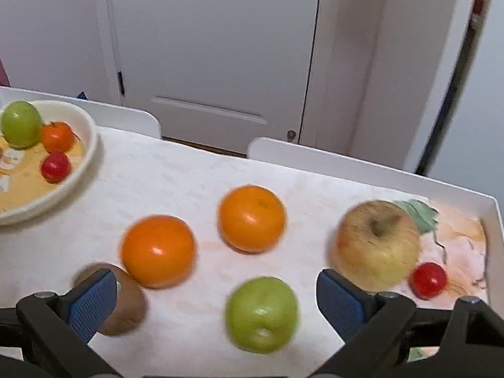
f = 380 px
**To keep a tool well away from the apple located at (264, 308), on which side of the red cherry tomato located at (429, 279) should it wait, left or right in the image?**
Right

**If the red cherry tomato located at (429, 279) slides right in the image, does the sideways gap between it and the apple get smaller?**
No

**If the picture were mirrored top-to-bottom, would the apple then sit nearer the top edge than the red fruit located at (56, 167)?**
Yes

**If this scene were split into depth-ordered layers for compositing, would the layer for the red fruit located at (56, 167) sit above the layer for the apple?**
No

